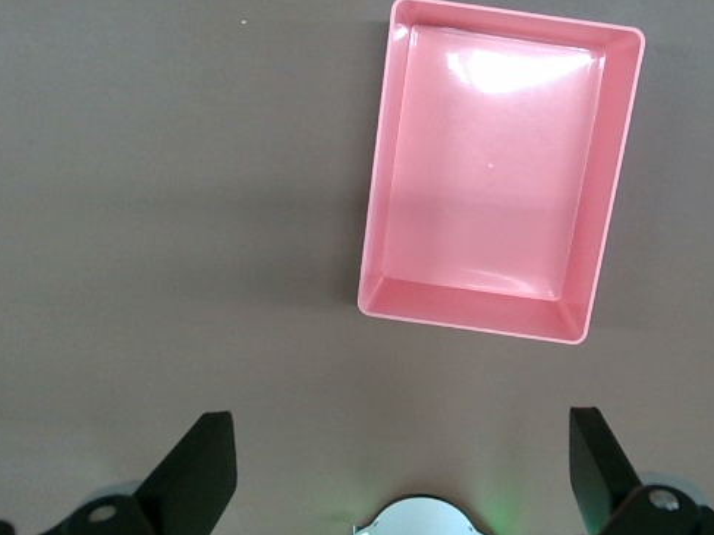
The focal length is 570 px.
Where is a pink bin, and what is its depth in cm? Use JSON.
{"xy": [506, 106], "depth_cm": 64.3}
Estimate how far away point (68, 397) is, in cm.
74.6
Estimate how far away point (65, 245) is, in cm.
70.1
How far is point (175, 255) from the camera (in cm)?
69.7
